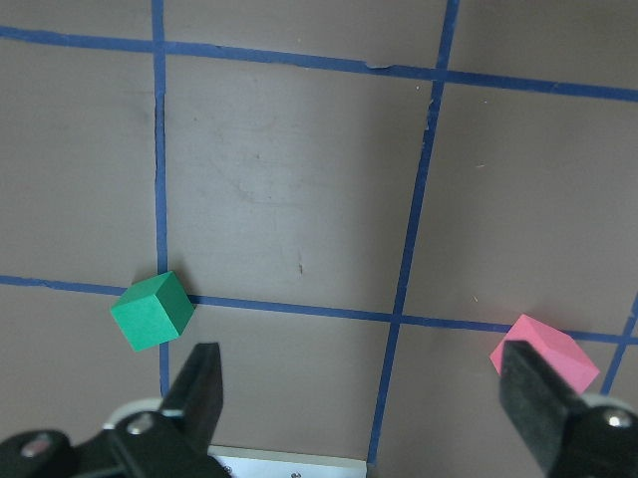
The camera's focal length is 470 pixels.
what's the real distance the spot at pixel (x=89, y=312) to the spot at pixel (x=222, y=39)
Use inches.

12.1

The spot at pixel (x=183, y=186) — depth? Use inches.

17.2

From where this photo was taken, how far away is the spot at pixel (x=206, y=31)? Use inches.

15.4

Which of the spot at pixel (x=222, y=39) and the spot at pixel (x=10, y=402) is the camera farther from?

spot at pixel (x=10, y=402)

